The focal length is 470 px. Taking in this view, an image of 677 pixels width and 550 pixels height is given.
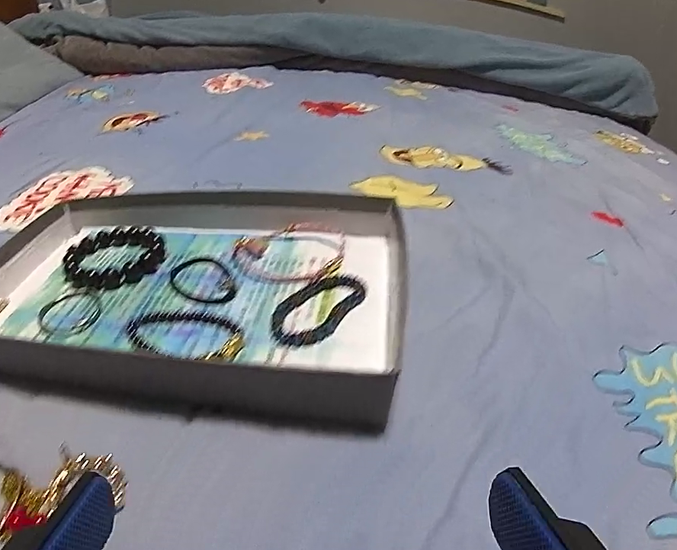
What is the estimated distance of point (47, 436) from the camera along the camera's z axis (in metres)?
0.190

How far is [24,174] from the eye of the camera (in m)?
0.515

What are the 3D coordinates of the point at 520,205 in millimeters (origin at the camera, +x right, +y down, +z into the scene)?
(185, -75, 451)

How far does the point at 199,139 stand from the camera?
60.6 cm

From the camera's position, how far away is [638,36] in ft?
5.880

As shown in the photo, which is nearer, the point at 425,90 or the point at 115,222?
the point at 115,222

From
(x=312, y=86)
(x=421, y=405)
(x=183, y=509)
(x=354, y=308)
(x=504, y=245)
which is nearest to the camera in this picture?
(x=183, y=509)

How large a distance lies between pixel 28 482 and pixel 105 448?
43mm

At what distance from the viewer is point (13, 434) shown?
0.189 m

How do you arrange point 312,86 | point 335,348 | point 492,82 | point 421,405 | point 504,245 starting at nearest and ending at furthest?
point 421,405 < point 335,348 < point 504,245 < point 312,86 < point 492,82

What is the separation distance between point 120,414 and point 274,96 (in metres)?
0.750

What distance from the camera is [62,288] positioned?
1.000ft

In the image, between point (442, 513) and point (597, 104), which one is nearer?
point (442, 513)

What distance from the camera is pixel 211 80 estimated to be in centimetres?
92.9

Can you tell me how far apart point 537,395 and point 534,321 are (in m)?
0.068

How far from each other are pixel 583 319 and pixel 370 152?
349 mm

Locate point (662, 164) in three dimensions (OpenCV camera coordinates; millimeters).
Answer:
(611, -232, 715)

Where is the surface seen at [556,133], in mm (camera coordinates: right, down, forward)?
(396, -268, 763)

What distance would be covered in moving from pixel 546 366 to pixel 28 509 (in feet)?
0.916

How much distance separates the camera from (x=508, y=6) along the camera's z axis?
189.4 cm

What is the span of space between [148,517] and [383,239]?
10.20 inches

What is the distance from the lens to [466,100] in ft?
3.036

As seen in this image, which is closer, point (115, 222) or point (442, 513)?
point (442, 513)
